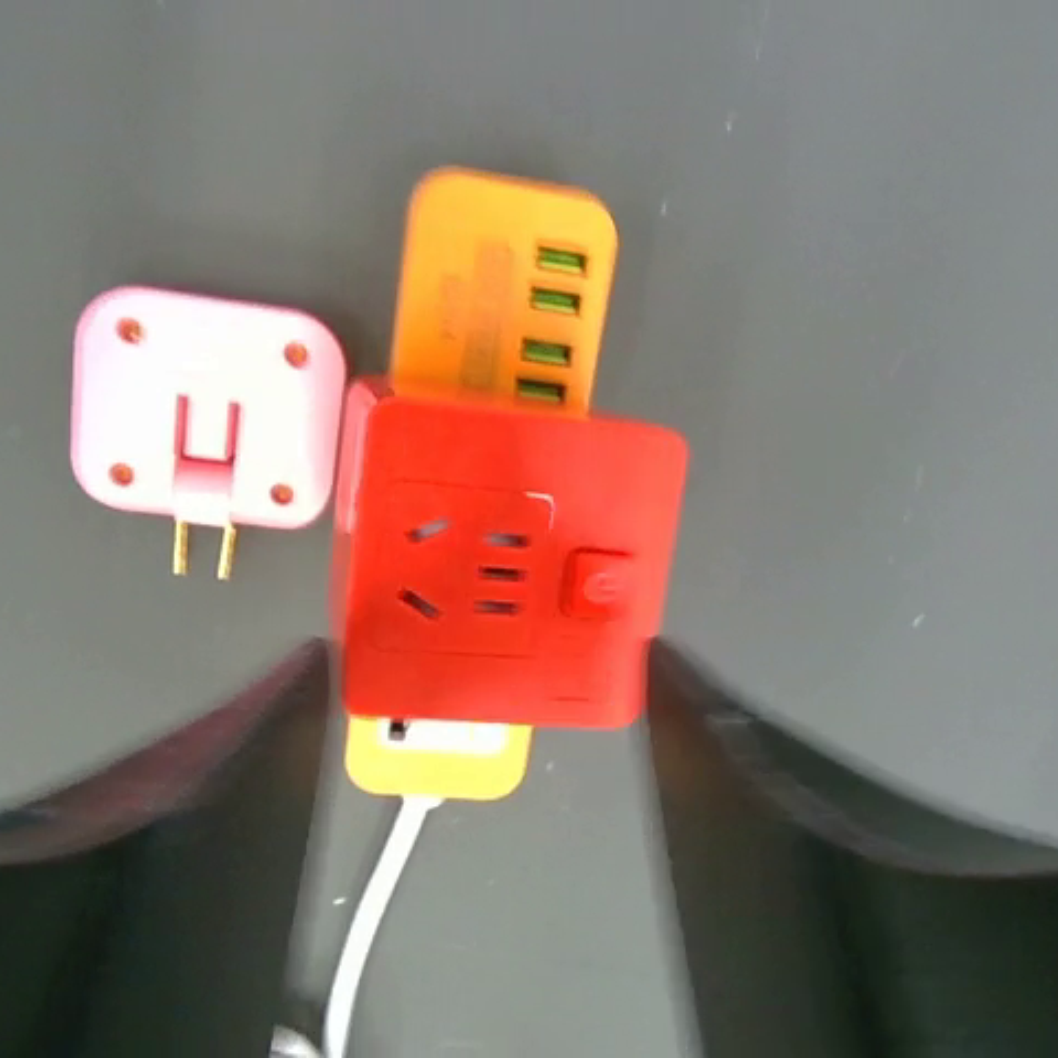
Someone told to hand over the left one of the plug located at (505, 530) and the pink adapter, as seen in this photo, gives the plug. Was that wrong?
yes
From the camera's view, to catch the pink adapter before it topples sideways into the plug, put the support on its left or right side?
right
